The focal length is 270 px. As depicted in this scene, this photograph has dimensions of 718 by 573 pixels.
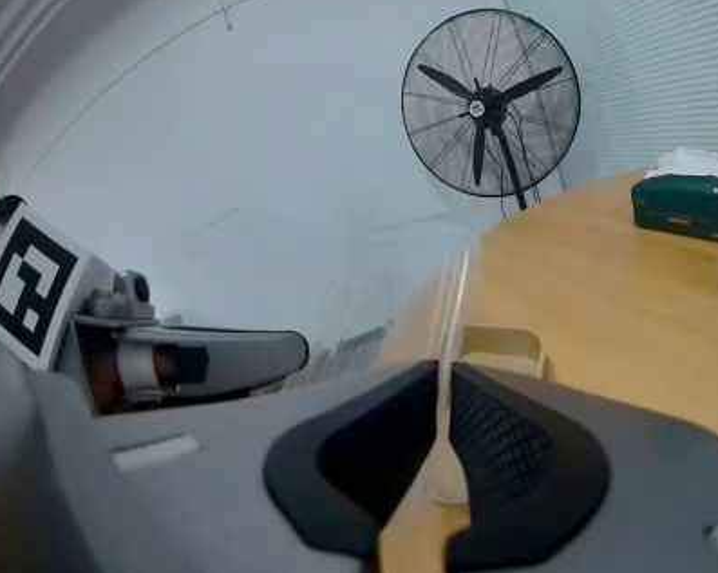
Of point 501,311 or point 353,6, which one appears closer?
point 501,311

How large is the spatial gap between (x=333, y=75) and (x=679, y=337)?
1561mm

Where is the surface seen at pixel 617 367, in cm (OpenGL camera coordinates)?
(21.8, -8.6, -17.4)

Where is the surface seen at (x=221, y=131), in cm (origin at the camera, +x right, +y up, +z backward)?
(-76.1, 75.6, -129.5)

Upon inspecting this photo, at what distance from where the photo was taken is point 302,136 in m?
1.292

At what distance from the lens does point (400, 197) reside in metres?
1.399

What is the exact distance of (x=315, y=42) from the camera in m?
1.087

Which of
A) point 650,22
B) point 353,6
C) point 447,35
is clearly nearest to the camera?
point 650,22

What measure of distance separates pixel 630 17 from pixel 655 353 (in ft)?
3.289

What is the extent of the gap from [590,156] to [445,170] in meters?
0.666

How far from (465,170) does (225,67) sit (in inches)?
53.12

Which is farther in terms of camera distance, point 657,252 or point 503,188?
point 503,188

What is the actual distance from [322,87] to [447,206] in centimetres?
91.4

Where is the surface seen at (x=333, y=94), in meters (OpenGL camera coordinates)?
(-0.180, 0.935, -1.196)

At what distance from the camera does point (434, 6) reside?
0.924 m

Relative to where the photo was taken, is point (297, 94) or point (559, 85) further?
point (297, 94)

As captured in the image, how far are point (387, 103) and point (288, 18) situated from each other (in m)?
0.710

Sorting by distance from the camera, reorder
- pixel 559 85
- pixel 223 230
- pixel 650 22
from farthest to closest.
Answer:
pixel 223 230, pixel 559 85, pixel 650 22

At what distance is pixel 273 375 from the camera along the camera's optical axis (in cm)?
16.6

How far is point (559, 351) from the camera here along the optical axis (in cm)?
22.8

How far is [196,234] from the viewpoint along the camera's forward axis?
4.990 feet

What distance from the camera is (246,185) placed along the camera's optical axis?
1404mm

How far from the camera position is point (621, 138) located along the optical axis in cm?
59.0
